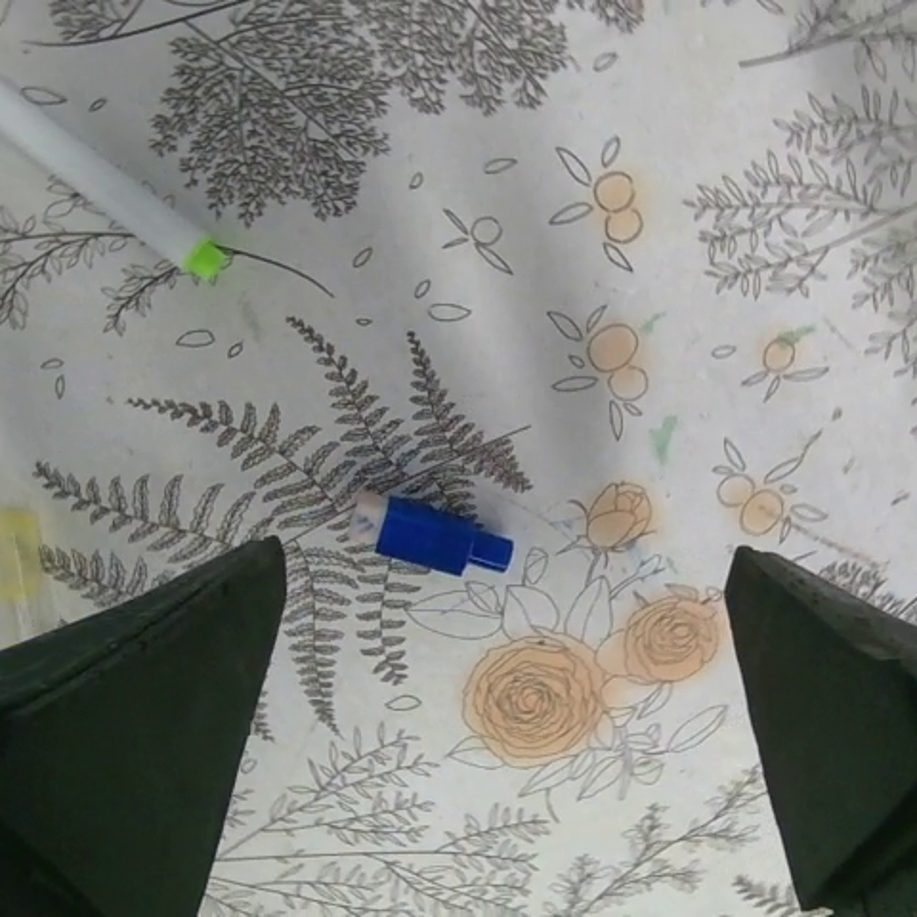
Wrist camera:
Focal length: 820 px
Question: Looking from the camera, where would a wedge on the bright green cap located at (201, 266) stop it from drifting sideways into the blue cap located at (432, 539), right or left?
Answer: right

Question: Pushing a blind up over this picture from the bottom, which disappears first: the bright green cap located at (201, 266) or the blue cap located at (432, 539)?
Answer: the blue cap

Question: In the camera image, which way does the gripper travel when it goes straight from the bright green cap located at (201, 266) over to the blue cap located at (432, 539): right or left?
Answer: right

